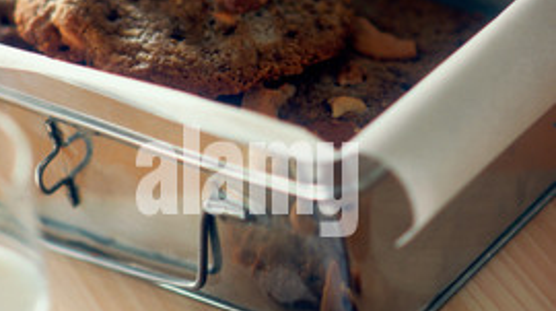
The segment joining the metal clasp at column 52, row 157 and the point at column 447, row 281 has a length of 131 millimetres.
From the point at column 478, row 233 to the point at column 412, row 307 it is 34 millimetres.
The distance between the lens and the metal clasp at column 52, row 157 is 573 millimetres.
